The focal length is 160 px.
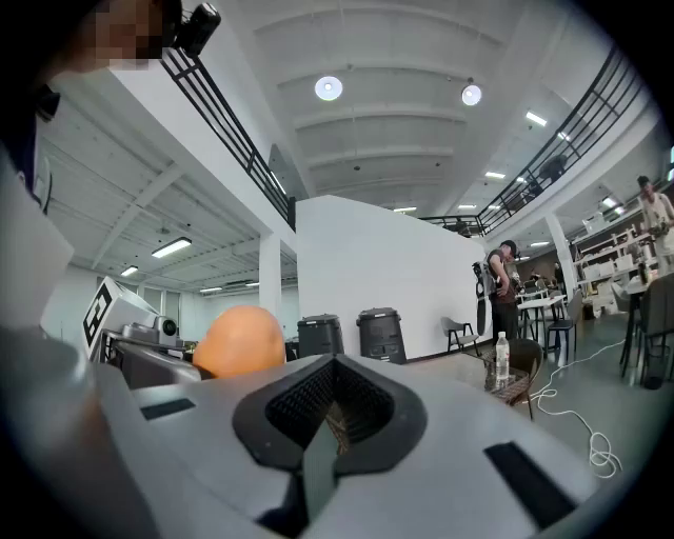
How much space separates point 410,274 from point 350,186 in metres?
4.60

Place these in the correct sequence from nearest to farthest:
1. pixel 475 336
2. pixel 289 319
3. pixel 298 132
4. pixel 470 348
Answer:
pixel 475 336 → pixel 470 348 → pixel 298 132 → pixel 289 319

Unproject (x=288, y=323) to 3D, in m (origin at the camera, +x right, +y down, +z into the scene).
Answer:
(-1.615, 1.614, 4.907)

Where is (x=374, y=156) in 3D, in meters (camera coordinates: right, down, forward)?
(1.191, -3.844, 4.427)

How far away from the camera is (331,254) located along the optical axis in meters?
2.88

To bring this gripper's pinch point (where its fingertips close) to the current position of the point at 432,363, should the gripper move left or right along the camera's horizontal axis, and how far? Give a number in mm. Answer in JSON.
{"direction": "right", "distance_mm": 649}

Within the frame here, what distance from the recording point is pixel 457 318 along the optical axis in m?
2.44

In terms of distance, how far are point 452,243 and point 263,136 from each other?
4199mm

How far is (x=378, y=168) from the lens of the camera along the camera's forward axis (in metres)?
4.97

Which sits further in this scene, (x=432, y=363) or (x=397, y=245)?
(x=397, y=245)

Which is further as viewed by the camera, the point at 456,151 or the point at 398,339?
the point at 456,151

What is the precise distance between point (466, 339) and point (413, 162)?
5814 millimetres

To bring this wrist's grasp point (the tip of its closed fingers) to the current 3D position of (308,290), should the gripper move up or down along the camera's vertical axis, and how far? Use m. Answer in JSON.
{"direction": "down", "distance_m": 0.234}

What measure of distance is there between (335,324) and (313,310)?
2.668 ft

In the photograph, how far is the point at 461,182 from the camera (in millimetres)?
4526

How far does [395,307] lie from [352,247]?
1306mm

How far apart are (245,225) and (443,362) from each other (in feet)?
9.35

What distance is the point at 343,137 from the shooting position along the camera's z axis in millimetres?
3795

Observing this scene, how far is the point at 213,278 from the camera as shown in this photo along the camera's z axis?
4.18 metres

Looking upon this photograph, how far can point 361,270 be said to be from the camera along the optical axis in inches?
109.01

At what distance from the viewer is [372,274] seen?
2738mm

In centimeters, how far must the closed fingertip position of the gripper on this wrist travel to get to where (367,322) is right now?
193.9

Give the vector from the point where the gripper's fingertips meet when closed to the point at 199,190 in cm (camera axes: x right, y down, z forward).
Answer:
(-155.5, -100.4, 122.8)

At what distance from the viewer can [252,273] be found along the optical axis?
4191 mm

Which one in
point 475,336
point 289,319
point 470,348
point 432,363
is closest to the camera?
point 432,363

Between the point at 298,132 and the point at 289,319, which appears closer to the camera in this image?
the point at 298,132

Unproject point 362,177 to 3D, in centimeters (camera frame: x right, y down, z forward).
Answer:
(91.9, -356.8, 529.7)
